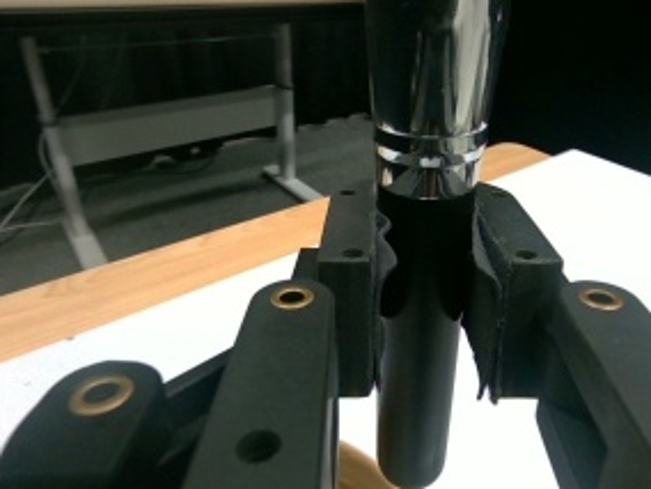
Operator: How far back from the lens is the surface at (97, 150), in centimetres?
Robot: 162.6 cm
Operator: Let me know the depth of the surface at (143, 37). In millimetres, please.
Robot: 1642 mm
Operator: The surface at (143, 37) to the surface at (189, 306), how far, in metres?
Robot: 1.540 m
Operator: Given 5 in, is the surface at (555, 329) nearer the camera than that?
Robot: Yes
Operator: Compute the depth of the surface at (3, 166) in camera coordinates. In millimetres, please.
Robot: 1743 mm
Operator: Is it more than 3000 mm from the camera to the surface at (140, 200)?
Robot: No
